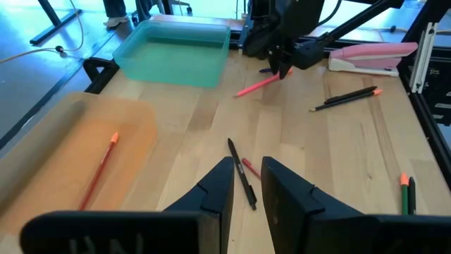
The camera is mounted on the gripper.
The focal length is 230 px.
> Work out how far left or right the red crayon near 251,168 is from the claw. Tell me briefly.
Something like 3.1 cm right.
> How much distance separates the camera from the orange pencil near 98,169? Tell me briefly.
It's 40.8 cm away.
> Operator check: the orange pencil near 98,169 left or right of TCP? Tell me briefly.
Left!
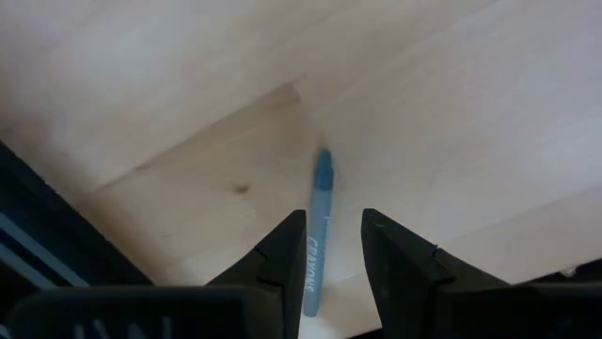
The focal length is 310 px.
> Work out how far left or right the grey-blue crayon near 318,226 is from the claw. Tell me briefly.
Something like 0.4 cm left.
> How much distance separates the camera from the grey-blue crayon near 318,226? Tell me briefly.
It's 13.2 cm away.
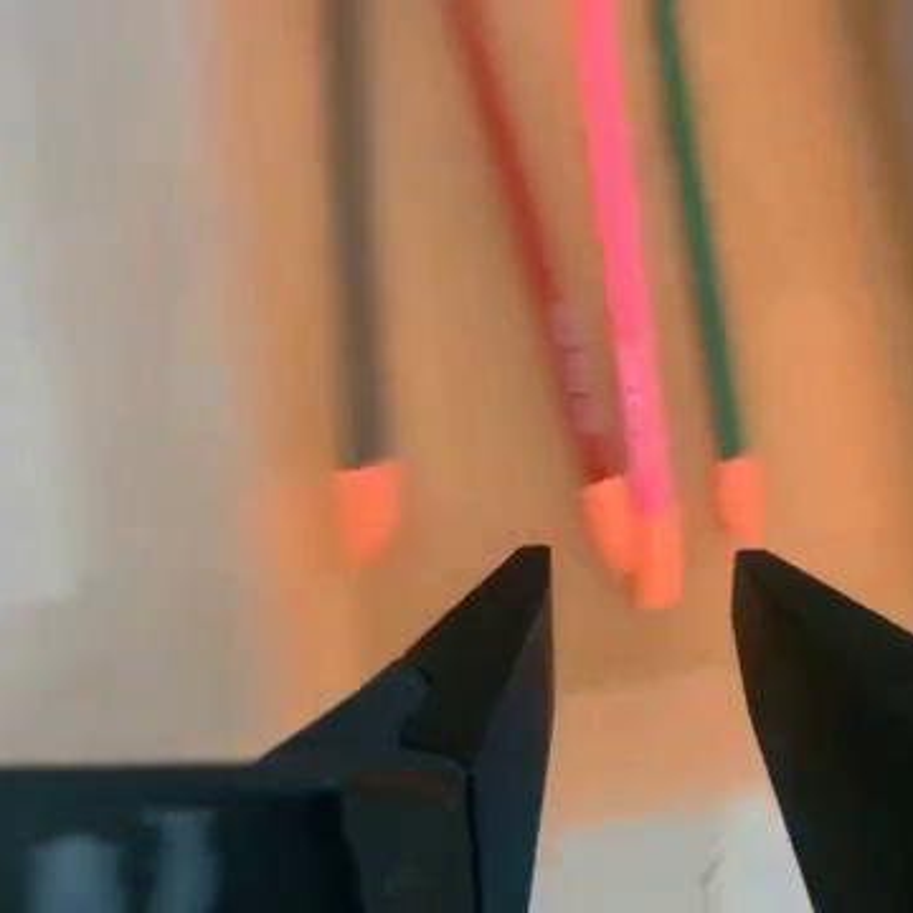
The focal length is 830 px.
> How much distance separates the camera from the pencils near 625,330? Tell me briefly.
It's 22.7 cm away.
